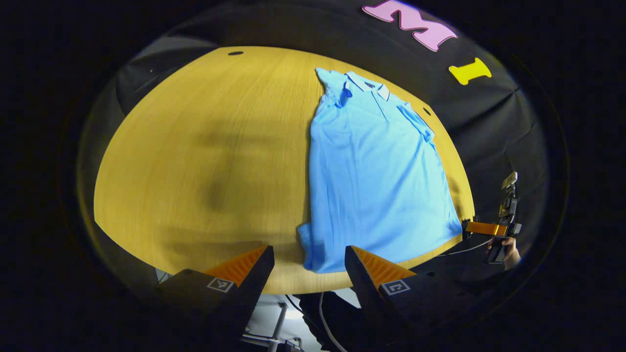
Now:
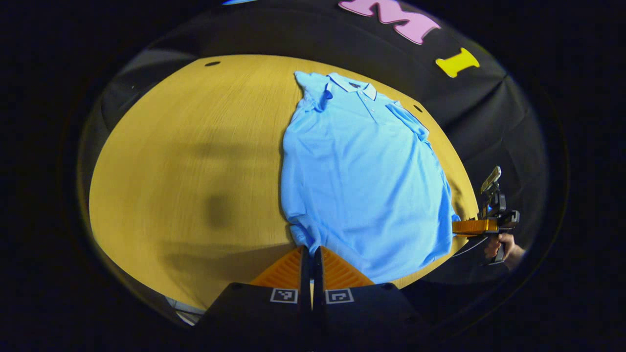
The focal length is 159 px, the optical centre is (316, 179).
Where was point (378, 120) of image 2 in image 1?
[389, 119]
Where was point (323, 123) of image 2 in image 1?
[342, 118]
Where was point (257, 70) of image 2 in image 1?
[281, 63]
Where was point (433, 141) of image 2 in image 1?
[437, 143]
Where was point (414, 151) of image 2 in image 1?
[419, 150]
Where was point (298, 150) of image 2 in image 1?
[322, 139]
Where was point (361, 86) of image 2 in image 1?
[375, 86]
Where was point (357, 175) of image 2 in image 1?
[369, 165]
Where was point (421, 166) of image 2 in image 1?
[424, 164]
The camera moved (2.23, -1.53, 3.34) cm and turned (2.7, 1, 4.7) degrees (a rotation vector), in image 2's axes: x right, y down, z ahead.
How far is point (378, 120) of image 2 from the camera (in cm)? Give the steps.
Same point in image 1: (389, 119)
Lens distortion: too large to triangulate
Depth by eye ~ 32.1 cm
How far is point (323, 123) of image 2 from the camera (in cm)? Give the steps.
Same point in image 1: (342, 118)
Lens distortion: too large to triangulate
Depth by eye ~ 24.7 cm
